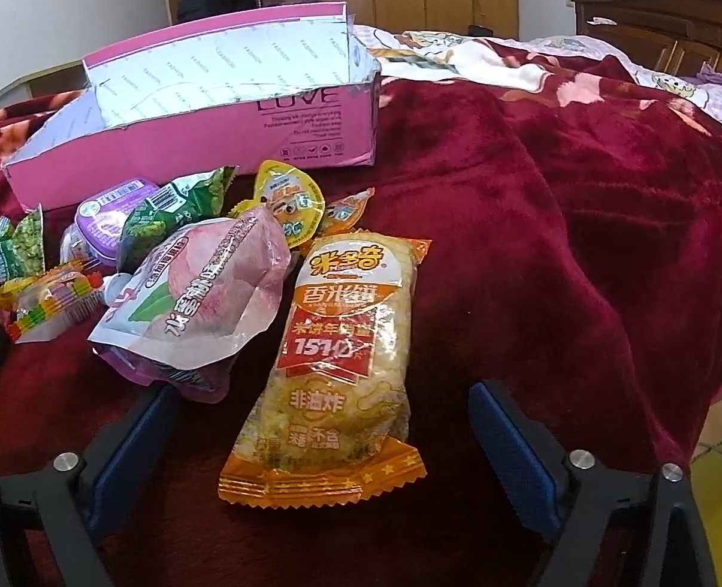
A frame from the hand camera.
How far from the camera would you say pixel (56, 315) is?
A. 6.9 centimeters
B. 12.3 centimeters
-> B
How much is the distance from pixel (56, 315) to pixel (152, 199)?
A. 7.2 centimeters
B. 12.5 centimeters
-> A
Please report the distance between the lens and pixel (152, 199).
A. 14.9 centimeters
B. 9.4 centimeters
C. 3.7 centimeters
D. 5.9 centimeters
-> A
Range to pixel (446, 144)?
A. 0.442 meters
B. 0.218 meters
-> B
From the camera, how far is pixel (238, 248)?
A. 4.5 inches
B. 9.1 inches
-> A
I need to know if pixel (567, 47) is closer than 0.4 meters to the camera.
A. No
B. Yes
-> A
